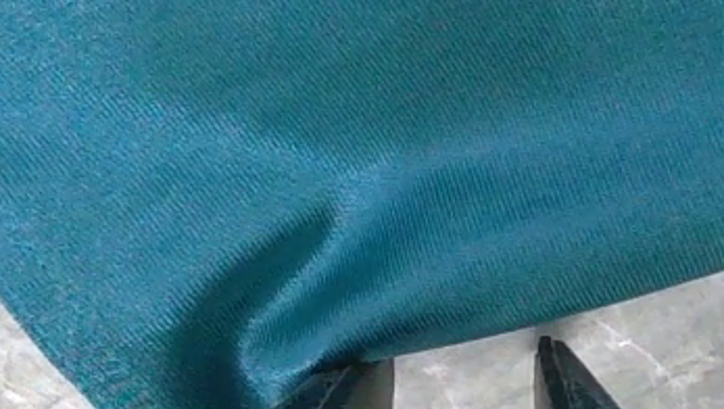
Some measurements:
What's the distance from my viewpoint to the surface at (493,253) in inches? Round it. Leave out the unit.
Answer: 5
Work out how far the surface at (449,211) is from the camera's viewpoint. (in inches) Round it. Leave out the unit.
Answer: 5
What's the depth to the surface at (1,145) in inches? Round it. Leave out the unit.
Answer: 5
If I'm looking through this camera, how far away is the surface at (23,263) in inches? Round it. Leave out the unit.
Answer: 5
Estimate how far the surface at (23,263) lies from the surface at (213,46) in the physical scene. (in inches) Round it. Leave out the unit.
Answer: 2
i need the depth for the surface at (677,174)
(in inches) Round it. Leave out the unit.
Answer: 5
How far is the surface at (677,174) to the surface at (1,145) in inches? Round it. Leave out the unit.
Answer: 4
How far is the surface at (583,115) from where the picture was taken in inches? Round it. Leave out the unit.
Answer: 5
